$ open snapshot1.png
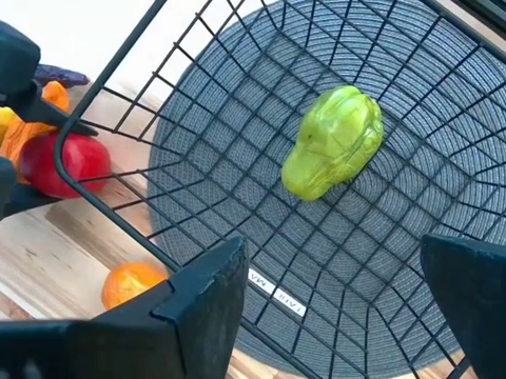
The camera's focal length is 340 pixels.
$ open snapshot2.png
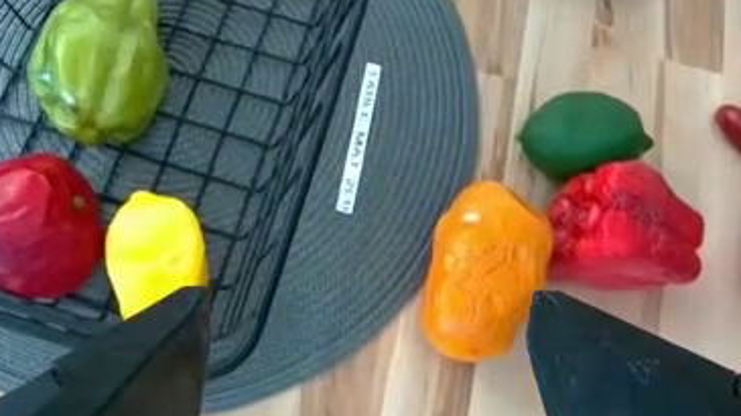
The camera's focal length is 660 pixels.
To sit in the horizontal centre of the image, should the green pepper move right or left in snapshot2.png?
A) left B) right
B
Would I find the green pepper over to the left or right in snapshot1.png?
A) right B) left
A
